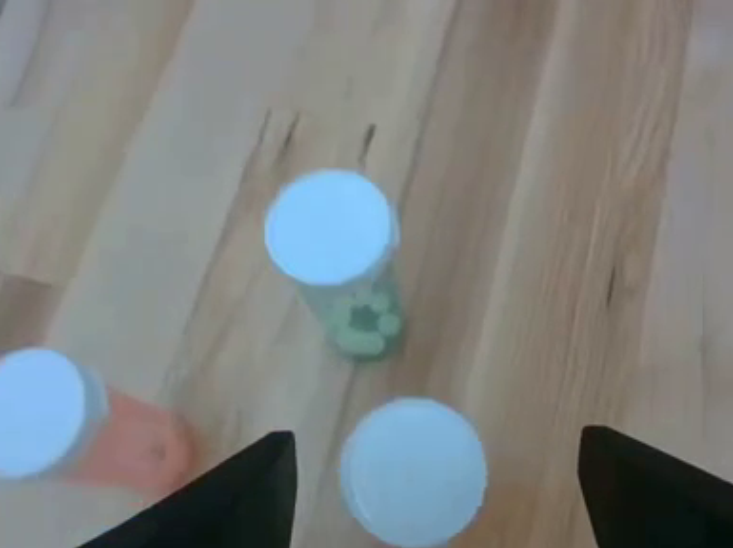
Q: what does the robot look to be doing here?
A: It looks like it's lining up to pick up a white-capped container.
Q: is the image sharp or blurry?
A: Somewhat blurry, soft focus
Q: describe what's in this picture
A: Three white-capped containers, one with a green body and one with an orange-red body, sit on a light wood surface with dark gripper fingers at the bottom edge.
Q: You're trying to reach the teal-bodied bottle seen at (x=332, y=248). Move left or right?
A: left
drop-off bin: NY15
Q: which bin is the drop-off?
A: The drop-off bin is NY15.
